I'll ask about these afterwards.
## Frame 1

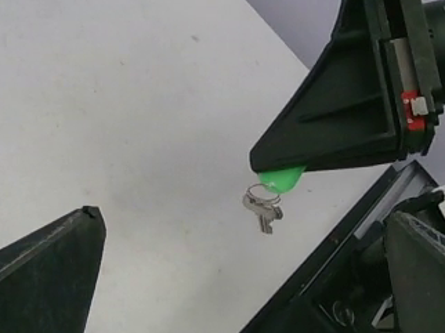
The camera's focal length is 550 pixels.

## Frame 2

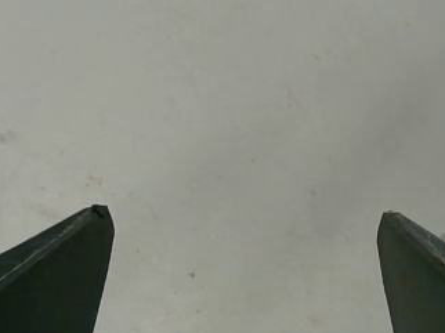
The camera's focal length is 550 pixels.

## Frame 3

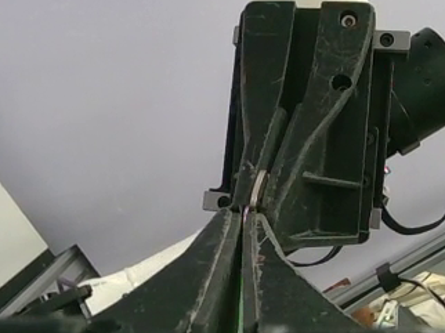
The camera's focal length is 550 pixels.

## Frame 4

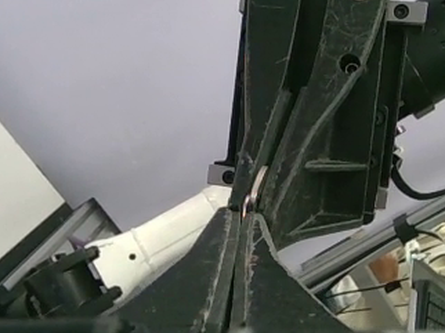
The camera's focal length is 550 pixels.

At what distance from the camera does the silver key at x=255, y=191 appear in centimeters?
16.3 cm
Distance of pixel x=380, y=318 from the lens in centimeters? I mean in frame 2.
44.9 cm
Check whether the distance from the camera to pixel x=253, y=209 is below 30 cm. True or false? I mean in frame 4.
true
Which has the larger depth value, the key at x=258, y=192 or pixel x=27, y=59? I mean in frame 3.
pixel x=27, y=59
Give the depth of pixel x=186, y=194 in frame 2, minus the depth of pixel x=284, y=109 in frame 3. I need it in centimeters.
29.4 cm
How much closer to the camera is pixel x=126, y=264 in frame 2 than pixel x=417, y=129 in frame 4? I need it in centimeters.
26.4 cm
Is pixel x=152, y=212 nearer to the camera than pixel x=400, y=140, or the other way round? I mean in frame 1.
pixel x=400, y=140
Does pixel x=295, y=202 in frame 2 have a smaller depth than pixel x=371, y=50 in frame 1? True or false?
false
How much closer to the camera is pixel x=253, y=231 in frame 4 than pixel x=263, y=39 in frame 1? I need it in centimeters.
71.6 cm
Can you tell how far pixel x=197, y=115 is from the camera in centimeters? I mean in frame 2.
53.3 cm
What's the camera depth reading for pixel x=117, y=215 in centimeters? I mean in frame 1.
51.7 cm
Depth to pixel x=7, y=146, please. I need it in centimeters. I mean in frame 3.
83.6 cm
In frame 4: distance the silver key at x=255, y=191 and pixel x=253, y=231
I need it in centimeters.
4.0 cm
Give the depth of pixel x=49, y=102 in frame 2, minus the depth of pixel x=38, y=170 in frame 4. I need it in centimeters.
-27.9 cm
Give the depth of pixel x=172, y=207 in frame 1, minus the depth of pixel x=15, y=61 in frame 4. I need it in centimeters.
-25.1 cm
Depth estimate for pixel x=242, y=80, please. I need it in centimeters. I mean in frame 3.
21.3 cm
